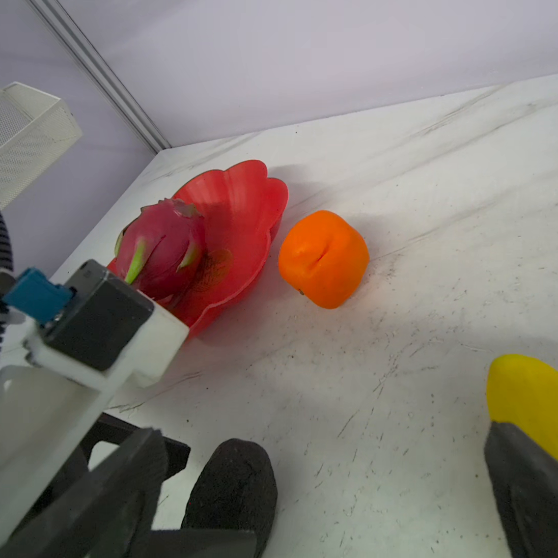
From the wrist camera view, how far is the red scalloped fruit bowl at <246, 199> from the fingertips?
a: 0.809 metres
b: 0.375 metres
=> b
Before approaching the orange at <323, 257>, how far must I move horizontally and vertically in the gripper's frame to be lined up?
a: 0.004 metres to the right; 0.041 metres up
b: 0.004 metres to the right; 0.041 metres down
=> b
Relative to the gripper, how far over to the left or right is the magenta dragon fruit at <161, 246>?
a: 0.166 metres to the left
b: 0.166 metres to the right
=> a
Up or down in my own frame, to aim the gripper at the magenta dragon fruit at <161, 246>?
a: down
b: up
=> a
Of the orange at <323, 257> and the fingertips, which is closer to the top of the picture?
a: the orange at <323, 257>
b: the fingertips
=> a
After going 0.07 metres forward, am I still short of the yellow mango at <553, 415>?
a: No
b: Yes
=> a
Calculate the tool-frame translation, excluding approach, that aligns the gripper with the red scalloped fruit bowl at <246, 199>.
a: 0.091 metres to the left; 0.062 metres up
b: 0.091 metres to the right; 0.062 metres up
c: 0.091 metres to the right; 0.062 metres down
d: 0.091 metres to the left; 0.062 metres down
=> d
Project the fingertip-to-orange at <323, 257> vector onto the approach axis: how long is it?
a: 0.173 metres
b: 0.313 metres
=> a
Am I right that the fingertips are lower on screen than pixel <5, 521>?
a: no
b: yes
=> a
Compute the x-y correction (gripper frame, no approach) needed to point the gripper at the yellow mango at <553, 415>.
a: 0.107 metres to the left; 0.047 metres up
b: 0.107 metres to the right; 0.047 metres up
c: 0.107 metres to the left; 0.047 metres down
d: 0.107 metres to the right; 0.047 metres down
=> d
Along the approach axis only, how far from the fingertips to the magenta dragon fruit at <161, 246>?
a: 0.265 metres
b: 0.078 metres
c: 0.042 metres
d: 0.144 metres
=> a
